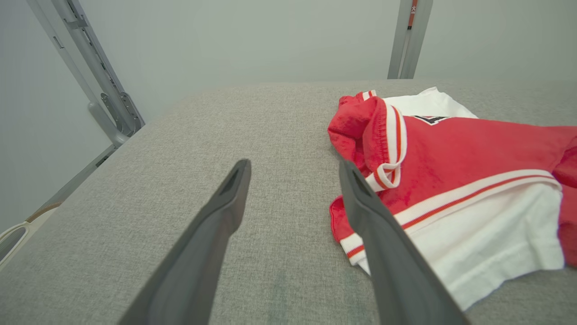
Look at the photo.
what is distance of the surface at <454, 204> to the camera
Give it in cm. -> Estimated at 16.1 cm.
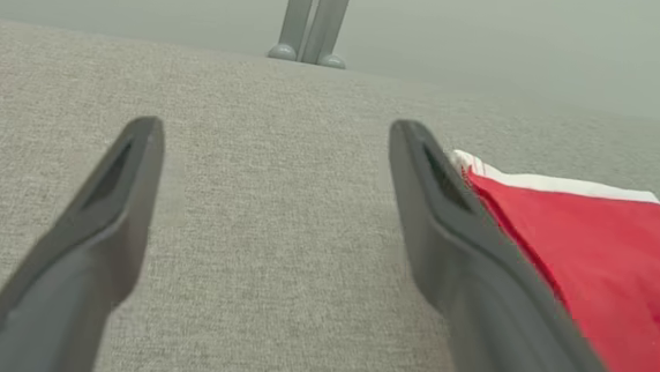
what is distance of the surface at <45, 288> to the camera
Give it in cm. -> Estimated at 6.8 cm.
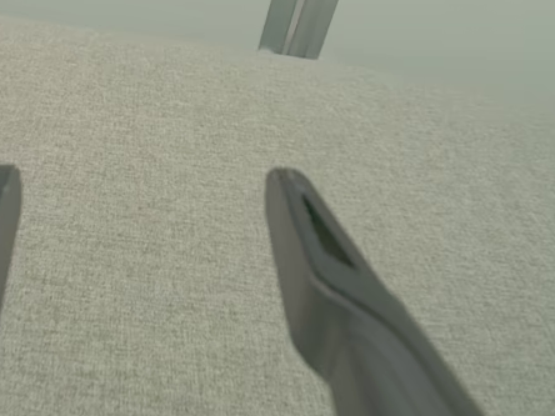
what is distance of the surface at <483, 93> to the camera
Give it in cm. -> Estimated at 49.7 cm.
